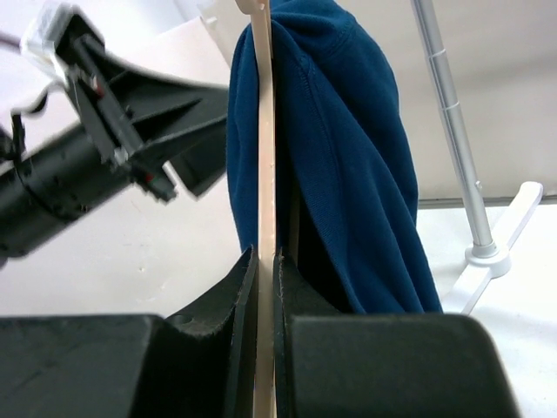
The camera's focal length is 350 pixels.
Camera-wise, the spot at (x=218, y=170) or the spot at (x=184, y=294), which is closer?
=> the spot at (x=218, y=170)
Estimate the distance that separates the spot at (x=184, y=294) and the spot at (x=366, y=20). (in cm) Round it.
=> 68 cm
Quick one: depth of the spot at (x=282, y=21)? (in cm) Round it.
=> 15 cm
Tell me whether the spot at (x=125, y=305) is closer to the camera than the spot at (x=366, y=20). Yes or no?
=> no
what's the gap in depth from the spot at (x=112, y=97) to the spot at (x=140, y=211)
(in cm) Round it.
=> 52 cm
